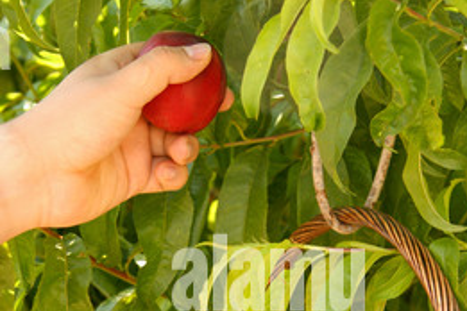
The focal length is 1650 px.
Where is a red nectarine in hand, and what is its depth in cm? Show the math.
Pixel: (190, 93)
Edges: (185, 133), (190, 33)
Size in pixels = sqrt((190 - 185)**2 + (133 - 33)**2) = 100 px
True size ~ 7.0 cm
Distance = focal length * true size / size in pixels = 1650 * 7.0 / 100 = 115.5 cm
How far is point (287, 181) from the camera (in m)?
1.40
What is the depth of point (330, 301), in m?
1.05
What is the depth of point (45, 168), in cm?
118.6
